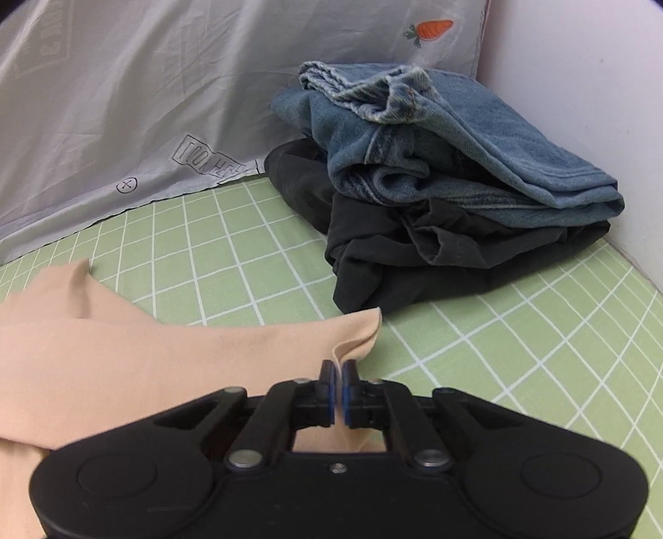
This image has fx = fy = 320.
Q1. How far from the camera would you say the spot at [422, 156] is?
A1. About 172 millimeters.

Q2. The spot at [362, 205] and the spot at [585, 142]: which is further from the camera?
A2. The spot at [585, 142].

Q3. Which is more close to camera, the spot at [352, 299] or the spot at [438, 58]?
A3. The spot at [352, 299].

